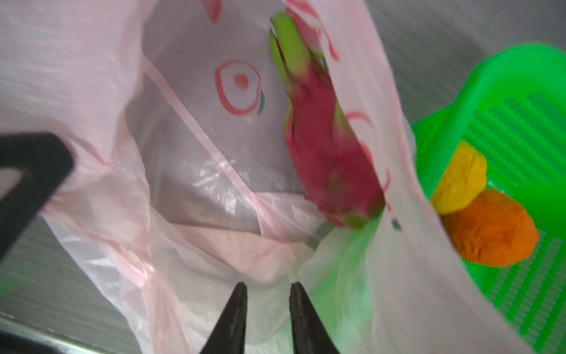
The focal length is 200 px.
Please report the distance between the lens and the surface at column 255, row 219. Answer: Roughly 20.8 cm
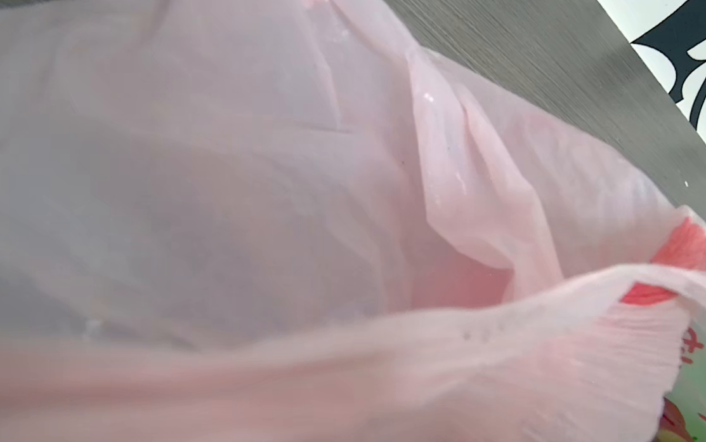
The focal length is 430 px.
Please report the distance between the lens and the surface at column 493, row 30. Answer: Roughly 31.1 cm
